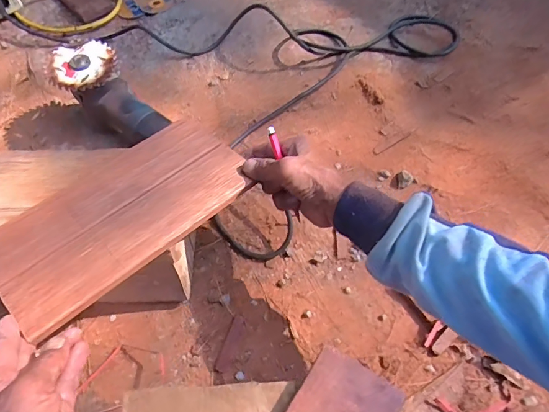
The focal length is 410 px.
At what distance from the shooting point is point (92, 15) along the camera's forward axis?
0.780 m

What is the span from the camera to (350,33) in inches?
30.35

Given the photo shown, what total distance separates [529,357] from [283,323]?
261mm

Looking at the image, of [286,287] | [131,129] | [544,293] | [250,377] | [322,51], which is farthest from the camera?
[322,51]

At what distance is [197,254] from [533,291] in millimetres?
362

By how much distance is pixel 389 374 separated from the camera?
471 millimetres

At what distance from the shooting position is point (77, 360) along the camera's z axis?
0.317 metres

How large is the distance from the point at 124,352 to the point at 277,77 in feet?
1.605

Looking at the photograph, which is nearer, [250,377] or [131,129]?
[250,377]

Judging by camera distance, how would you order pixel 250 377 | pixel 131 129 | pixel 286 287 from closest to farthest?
pixel 250 377 → pixel 286 287 → pixel 131 129

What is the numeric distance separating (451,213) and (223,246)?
321 millimetres

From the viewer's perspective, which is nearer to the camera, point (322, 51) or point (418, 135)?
point (418, 135)

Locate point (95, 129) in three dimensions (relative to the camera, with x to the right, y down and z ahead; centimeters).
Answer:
(-27.2, -11.5, 60.6)

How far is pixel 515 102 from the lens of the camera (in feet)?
2.295

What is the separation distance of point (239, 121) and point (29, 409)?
0.513 m

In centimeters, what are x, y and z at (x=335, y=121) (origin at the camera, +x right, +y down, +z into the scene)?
(9.6, -13.3, 66.2)

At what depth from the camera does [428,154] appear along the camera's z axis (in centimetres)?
63.9

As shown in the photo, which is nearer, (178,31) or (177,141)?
(177,141)

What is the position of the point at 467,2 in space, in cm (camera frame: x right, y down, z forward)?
(39.3, -41.7, 87.9)

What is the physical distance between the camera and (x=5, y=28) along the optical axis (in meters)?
0.794

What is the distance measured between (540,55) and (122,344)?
844 millimetres

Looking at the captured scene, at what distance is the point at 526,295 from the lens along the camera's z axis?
0.951ft

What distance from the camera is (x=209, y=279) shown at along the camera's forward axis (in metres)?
0.513
